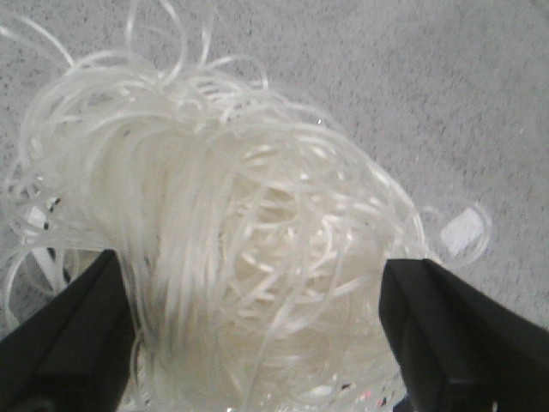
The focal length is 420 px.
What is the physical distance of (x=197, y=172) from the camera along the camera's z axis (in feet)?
0.38

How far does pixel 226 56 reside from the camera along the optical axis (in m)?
0.28

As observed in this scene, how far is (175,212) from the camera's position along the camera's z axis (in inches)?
4.30

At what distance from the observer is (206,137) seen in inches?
4.86

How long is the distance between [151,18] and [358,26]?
157 millimetres

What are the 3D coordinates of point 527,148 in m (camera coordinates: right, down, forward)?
(0.206, -0.032, 0.347)

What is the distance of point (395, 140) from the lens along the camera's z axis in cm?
30.2

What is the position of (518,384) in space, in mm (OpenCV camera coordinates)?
(39, 32, 68)

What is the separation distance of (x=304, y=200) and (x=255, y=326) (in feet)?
0.12

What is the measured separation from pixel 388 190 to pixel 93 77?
0.18 metres

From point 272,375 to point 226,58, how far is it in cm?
20.8

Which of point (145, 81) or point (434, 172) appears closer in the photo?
point (145, 81)

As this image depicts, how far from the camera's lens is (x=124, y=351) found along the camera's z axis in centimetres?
9.1

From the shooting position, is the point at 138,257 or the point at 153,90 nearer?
the point at 138,257

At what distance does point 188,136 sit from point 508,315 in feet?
0.30

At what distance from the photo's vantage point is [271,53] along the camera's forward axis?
0.29 m

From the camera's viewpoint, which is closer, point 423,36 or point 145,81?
point 145,81

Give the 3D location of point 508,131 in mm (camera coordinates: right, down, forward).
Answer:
(190, -45, 346)

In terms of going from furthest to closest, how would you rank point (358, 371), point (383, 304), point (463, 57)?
point (463, 57), point (358, 371), point (383, 304)

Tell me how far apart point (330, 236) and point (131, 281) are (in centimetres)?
5.6

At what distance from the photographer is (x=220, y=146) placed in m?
0.12

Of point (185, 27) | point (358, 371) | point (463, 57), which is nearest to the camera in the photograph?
point (358, 371)

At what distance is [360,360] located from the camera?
12.8cm
